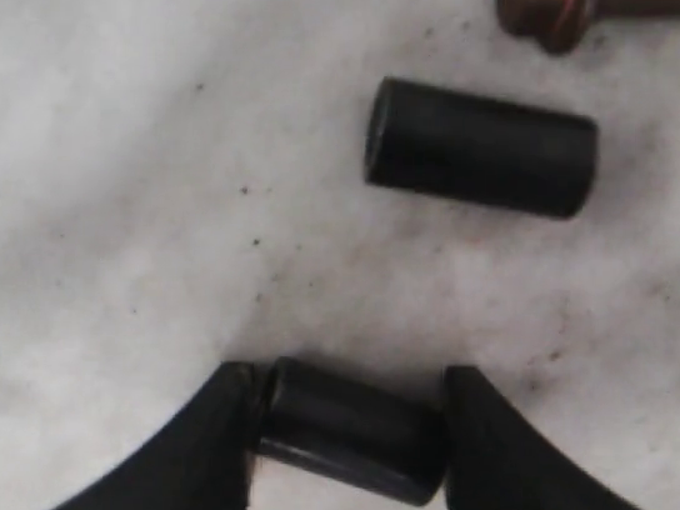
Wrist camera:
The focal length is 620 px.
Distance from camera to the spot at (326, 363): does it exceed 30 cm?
No.
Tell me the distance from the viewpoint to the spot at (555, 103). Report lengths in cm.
10.3
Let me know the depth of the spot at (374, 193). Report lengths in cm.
10.7
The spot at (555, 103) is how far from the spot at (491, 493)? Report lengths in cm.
6.2
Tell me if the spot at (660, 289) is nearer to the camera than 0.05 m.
No.
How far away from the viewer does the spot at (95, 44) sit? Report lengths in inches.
3.8
